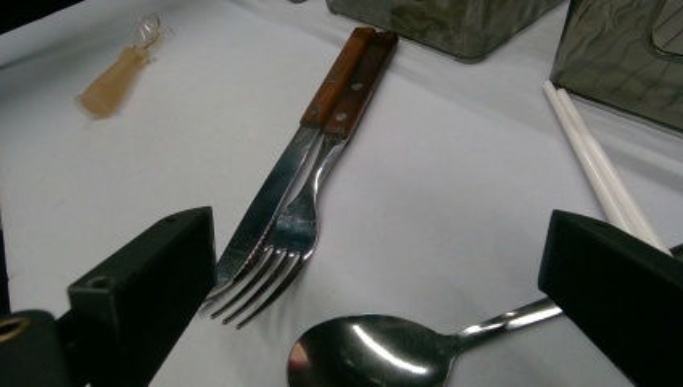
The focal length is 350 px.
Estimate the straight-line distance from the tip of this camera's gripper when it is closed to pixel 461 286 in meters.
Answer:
0.045

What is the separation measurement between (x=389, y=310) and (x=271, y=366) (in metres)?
0.045

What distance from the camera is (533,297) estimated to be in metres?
0.117

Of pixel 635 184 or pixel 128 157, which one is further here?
pixel 128 157

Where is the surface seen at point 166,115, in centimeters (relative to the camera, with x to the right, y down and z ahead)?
(-11.9, -5.3, 23.8)

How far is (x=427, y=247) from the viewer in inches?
5.38

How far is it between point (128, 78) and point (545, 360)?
32.1 centimetres

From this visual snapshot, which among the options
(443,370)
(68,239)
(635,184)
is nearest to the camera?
(443,370)

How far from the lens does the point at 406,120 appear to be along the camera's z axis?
18.6 centimetres

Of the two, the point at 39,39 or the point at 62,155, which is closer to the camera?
the point at 62,155

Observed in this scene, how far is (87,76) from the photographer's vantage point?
30.8 centimetres

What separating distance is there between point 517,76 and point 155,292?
200 millimetres

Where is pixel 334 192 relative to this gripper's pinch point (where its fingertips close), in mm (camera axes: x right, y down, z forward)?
(-12, -7, 52)

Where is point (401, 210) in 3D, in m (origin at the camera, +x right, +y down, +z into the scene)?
(0.026, 0.007, 0.150)

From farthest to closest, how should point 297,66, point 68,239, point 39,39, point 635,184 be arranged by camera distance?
point 39,39 → point 297,66 → point 68,239 → point 635,184

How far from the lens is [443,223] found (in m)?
0.142

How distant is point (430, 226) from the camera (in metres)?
0.142

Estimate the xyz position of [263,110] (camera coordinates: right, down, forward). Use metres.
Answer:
(-0.048, -0.052, 0.218)

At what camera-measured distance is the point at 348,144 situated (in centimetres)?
18.3

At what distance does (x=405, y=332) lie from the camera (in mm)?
111

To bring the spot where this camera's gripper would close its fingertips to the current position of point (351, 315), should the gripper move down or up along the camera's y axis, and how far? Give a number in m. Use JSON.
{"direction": "down", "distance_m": 0.037}

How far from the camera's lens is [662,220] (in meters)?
0.126

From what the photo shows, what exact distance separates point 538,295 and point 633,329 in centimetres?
5.6

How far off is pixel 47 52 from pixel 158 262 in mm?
439

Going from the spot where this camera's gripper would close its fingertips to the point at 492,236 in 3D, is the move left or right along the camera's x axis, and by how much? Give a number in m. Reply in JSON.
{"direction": "right", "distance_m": 0.049}

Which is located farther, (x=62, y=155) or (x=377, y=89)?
(x=62, y=155)

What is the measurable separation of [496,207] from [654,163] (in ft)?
0.218
